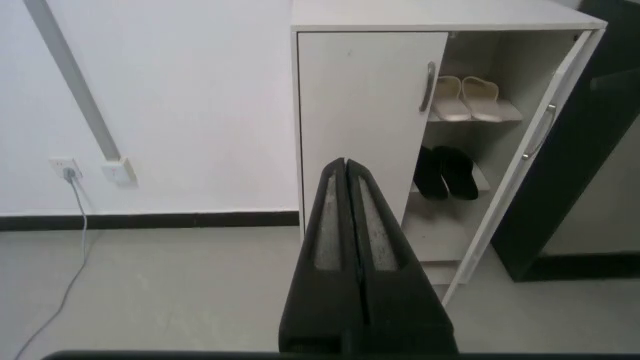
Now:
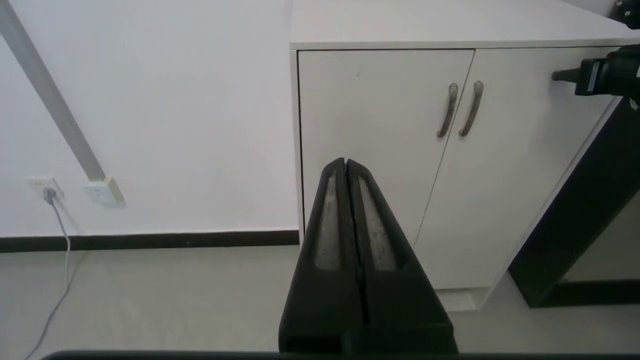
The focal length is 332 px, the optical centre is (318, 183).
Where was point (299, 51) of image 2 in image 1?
[299, 33]
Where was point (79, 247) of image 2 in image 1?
[94, 226]
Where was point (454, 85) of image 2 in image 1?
[432, 63]
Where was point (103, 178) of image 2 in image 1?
[119, 158]
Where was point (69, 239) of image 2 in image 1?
[86, 218]
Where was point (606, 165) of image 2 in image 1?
[576, 143]
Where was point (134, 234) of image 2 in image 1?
[145, 213]
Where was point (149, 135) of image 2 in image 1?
[162, 118]
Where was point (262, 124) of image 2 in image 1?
[266, 108]
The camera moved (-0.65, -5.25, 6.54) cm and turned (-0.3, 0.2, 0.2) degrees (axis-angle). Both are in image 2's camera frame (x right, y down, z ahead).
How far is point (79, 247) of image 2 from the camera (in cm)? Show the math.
Same point in image 1: (94, 226)
Lens distortion: small
Without the rotation = (94, 226) rotated by (0.3, -0.2, -0.2) degrees = (93, 225)
Shift in y = 225 - 247 = -22 px
Pixels from centre = 225 - 183 = 42 px
Depth = (focal length * move down - pixels from centre * move ahead) / shift = (332 * (-5.25) - 42 * 6.54) / (-22) = (-1743 - 274.68) / (-22) = -2017.68 / (-22) = 91.7 cm
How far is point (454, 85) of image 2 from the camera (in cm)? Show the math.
Same point in image 1: (432, 63)
Lens distortion: small
Without the rotation = (432, 63) rotated by (0.3, -0.2, -0.2) degrees = (430, 61)
Shift in x = 430 - 454 = -24 px
Pixels from centre = 430 - 318 = 112 px
Depth = (focal length * move right - pixels from centre * move ahead) / shift = (332 * (-0.65) - 112 * 6.54) / (-24) = (-215.8 - 732.48) / (-24) = -948.28 / (-24) = 39.5 cm
